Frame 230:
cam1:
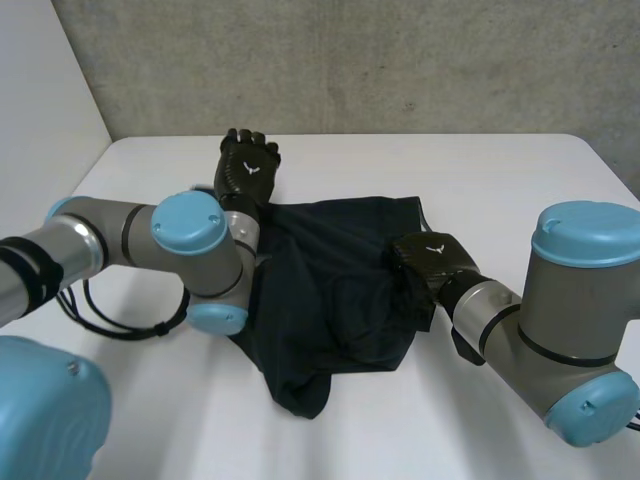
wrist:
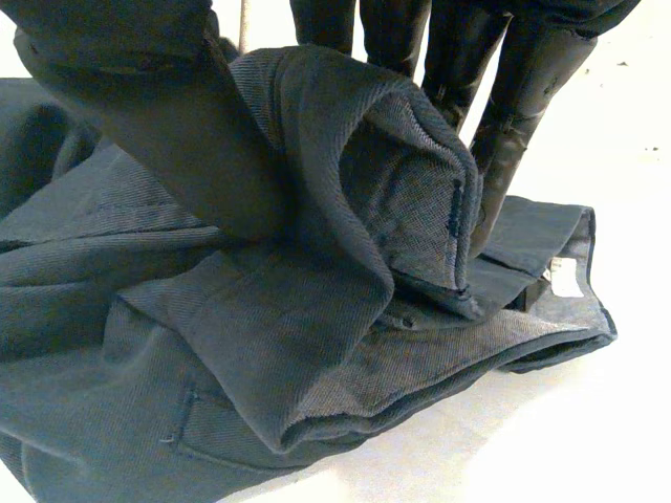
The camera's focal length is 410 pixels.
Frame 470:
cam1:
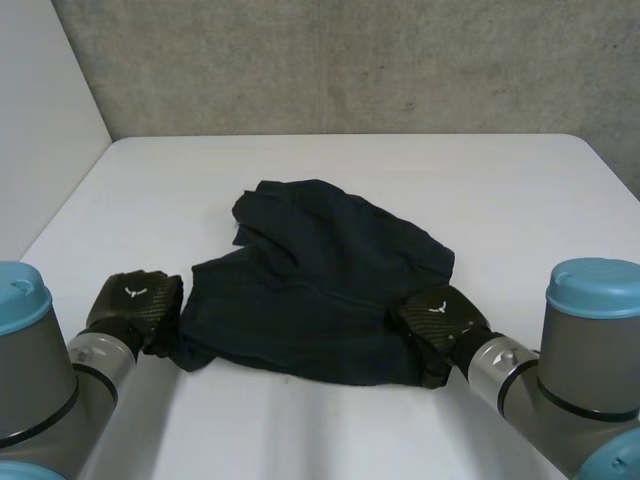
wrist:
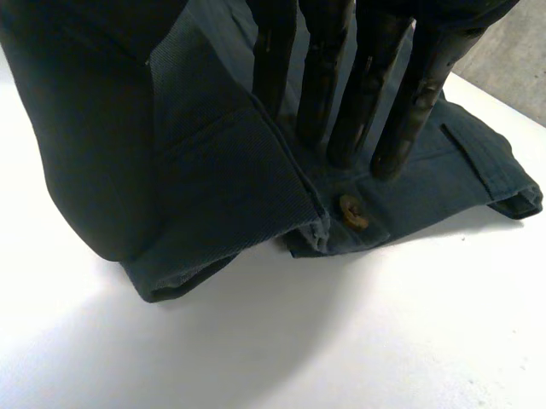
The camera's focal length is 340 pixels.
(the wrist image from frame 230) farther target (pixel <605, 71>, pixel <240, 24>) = Pixel <240, 24>.
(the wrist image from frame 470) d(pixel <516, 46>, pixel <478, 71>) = 6cm.
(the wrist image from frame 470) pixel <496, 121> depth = 51cm.
